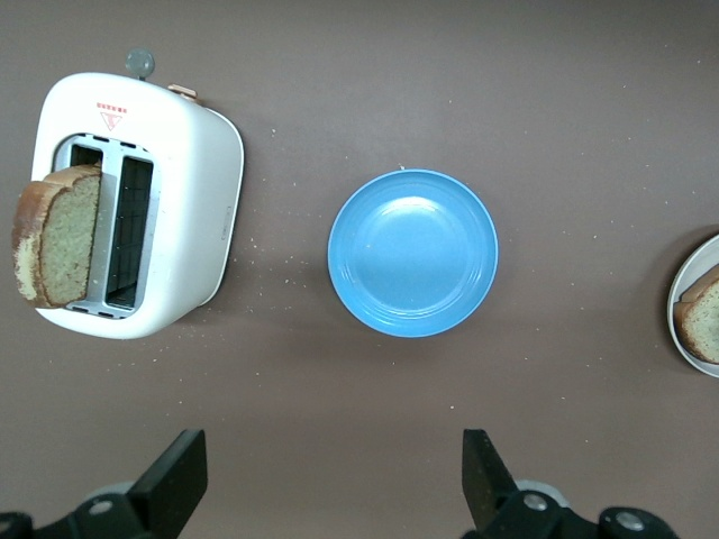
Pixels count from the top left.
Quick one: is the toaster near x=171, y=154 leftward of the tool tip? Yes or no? yes
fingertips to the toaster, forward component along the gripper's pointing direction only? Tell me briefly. The toaster is 19.9 centimetres ahead.
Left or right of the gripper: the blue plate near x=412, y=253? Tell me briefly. Right!
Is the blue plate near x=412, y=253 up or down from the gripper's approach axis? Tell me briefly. Shift up.
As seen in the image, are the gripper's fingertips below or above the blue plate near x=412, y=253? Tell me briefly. The gripper's fingertips appear below the blue plate near x=412, y=253 in the image.
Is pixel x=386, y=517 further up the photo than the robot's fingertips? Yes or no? No.
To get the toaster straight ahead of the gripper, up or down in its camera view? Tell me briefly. Camera frame says up.
